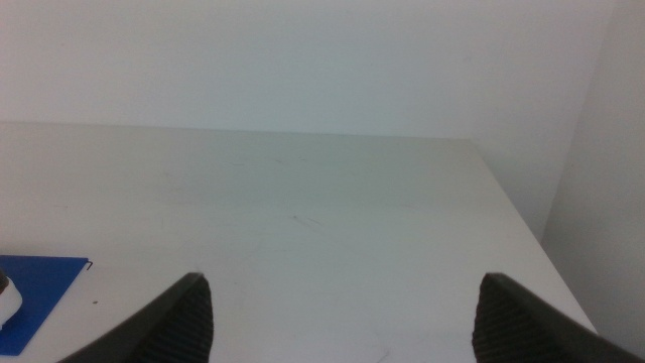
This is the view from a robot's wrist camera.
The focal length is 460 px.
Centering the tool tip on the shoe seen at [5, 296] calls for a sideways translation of 0.23m to the left.
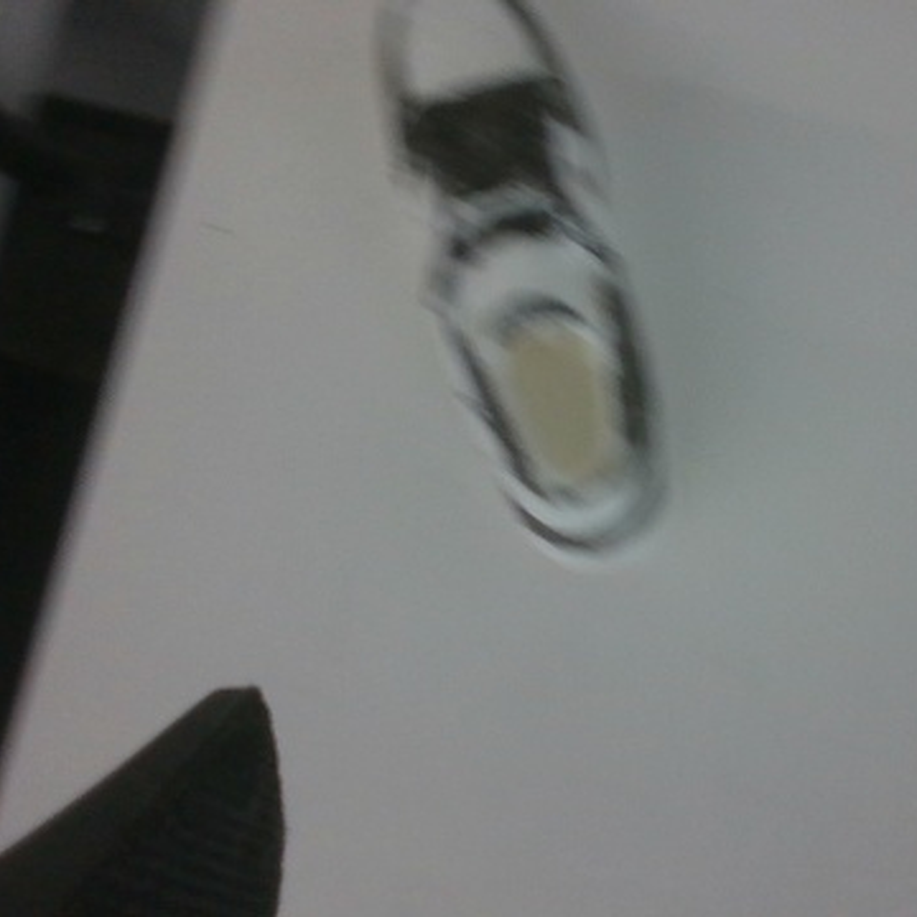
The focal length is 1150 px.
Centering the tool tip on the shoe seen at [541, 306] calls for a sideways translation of 0.02m to the left.
